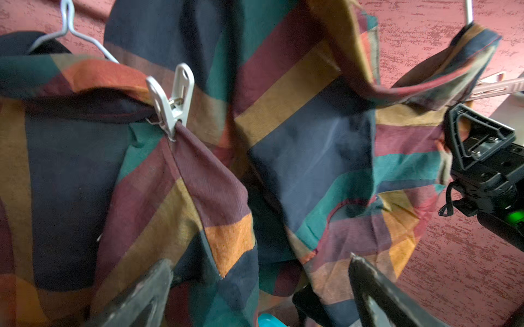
jaws-to-whitish clothespin near (177, 106) translation: Left by 5.6 cm / up by 6.3 cm / forward by 6.6 cm
